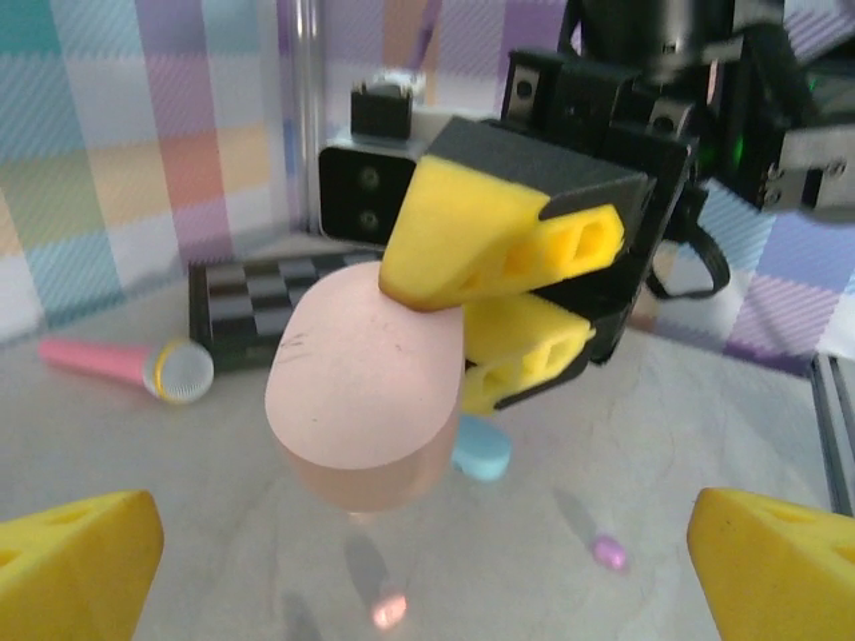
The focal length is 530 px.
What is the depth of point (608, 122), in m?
0.15
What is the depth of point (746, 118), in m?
0.21
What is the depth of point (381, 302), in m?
0.12
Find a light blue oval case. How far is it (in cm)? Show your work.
Pixel: (482, 448)
Opposite edges: (475, 478), (489, 422)
Apparent span = √((489 − 475)² + (478 − 422)²) = 58 px
Real span ≈ 4.5 cm
Distance = focal length × real span ÷ apparent span = 530 × 4.5 ÷ 58 = 41.1 cm
